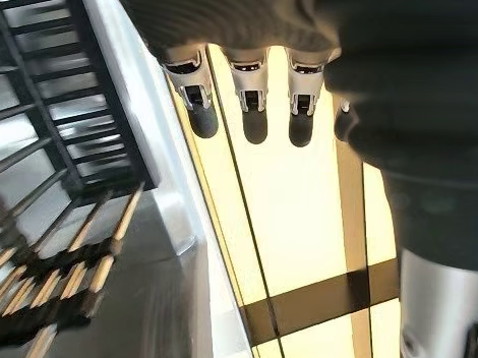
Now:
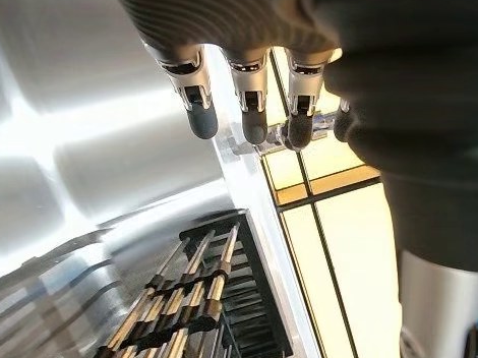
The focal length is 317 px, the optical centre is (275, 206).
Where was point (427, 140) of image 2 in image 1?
on the gripper
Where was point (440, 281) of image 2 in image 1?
on the gripper
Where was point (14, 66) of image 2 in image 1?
out of view
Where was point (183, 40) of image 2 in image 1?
on the gripper
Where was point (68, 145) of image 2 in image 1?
out of view
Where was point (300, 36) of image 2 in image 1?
on the gripper
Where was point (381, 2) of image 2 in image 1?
on the gripper
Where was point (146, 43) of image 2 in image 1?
on the gripper
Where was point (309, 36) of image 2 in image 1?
on the gripper
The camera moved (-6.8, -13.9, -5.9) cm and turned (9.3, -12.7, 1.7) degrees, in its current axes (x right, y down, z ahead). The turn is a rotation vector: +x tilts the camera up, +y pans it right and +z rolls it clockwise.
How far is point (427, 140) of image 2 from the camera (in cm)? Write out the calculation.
Same point in image 1: it moves with the camera, so can't triangulate
Depth by eye ≈ 5.5 cm
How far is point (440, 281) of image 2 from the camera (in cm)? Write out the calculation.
Same point in image 1: it moves with the camera, so can't triangulate
Depth by eye ≈ 6.5 cm
